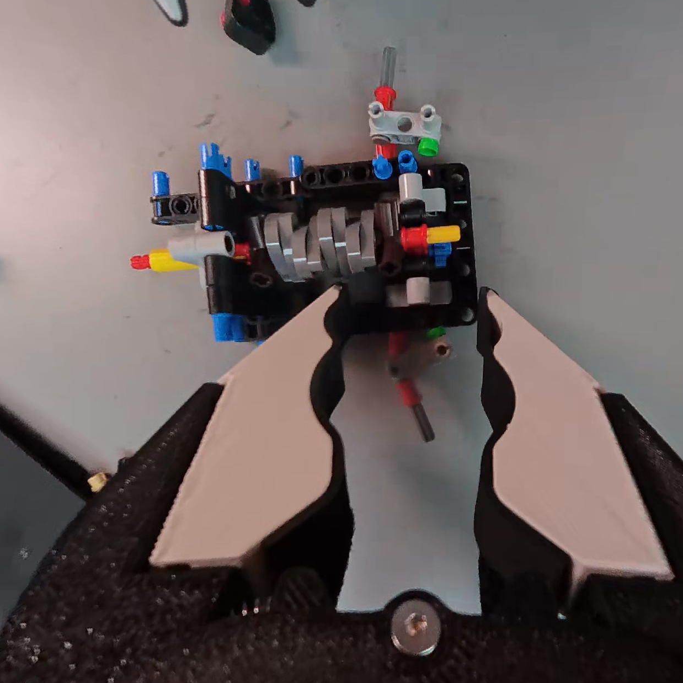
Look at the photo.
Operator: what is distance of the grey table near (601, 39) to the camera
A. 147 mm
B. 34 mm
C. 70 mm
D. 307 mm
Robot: A. 147 mm
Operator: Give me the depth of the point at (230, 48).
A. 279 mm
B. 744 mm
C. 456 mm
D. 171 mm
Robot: D. 171 mm
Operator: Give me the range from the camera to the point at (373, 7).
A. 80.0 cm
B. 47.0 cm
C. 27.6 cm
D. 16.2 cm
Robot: D. 16.2 cm
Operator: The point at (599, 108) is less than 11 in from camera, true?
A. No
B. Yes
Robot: B. Yes
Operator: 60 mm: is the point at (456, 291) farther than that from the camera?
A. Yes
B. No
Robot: A. Yes
